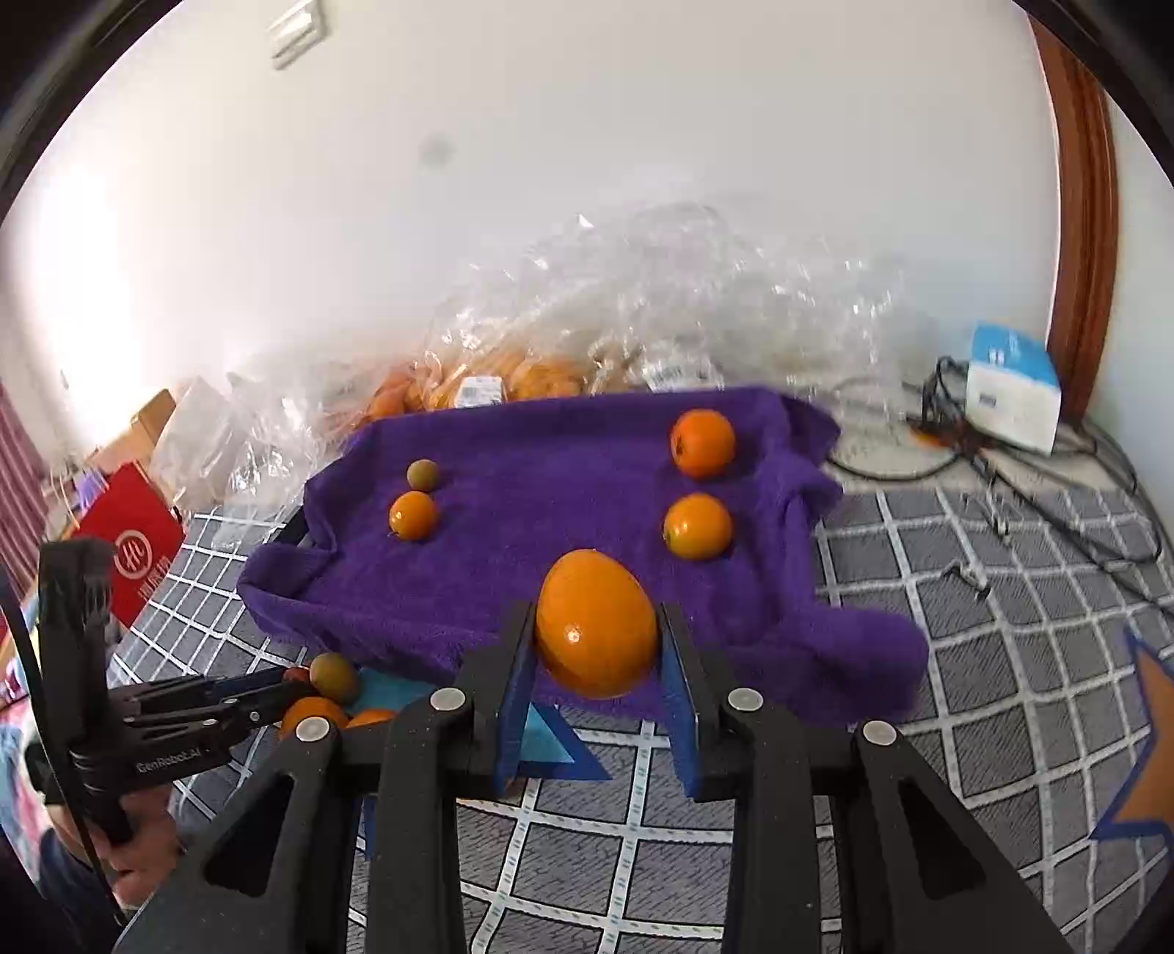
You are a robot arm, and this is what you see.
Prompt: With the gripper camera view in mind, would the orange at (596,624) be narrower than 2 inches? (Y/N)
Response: Y

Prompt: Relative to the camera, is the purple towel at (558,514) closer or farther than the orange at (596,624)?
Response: farther

